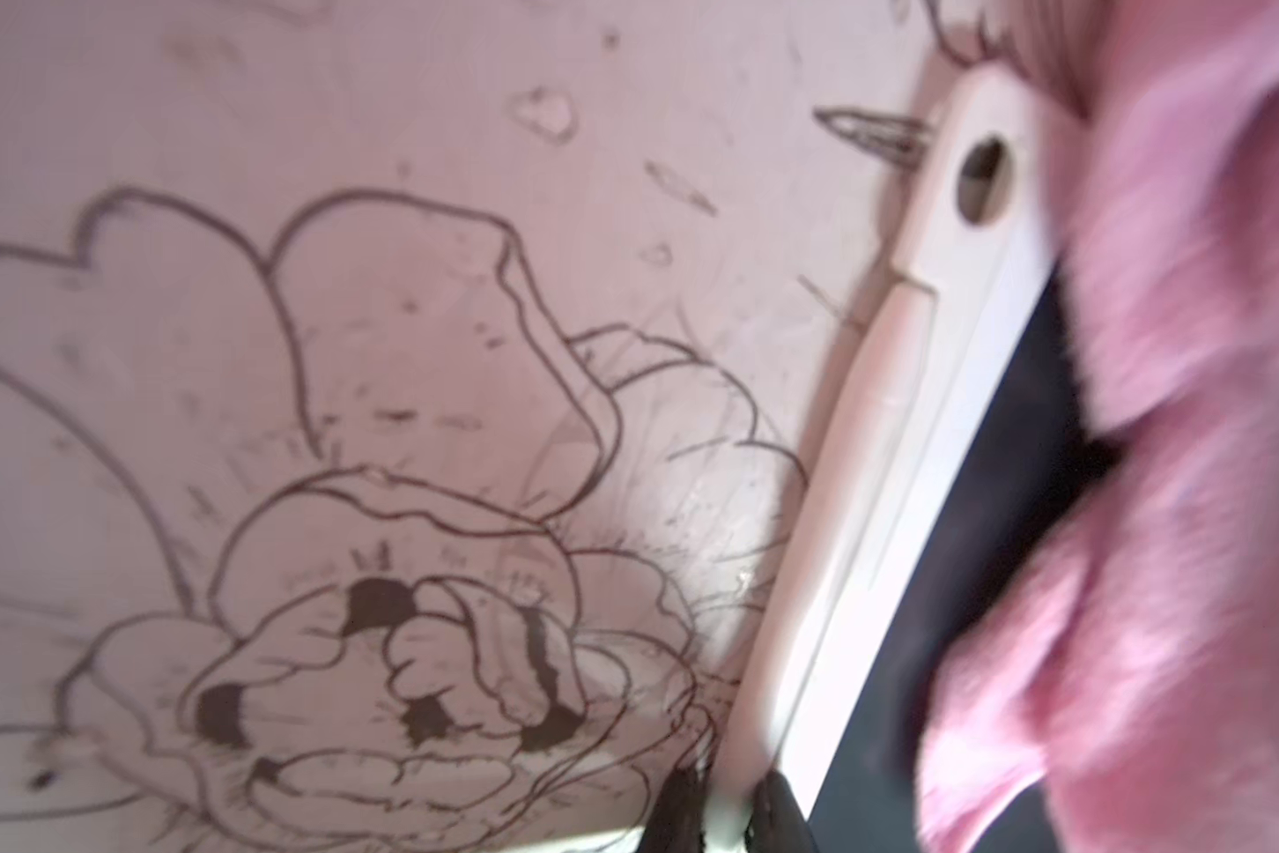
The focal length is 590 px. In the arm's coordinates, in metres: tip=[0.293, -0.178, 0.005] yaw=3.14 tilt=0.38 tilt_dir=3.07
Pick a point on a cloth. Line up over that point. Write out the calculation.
Cloth: at (1236, 409)
Going straight down, the gripper lands at: (727, 802)
Error right in the image ≈ 0.055 m
Error up in the image ≈ 0.063 m
Image right, in the arm's axes = (cos(yaw), sin(yaw)) = (cos(3.14), sin(3.14)) = (-1.000, 0.002)
Image up, in the arm's axes = (-sin(yaw), cos(yaw)) = (-0.002, -1.000)
Move = error right × image right + error up × image up = 0.055 × (-1.000, 0.002) + 0.063 × (-0.002, -1.000) = (-0.055, -0.063) m
Goal = tip + move = (0.293, -0.178) + (-0.055, -0.063) = (0.238, -0.241) m
Length of the move = √((-0.055)² + (-0.063)²) = 0.084 m
Lined up to begin with (within 0.02 m)? 0.084 ≥ 0.02, so no
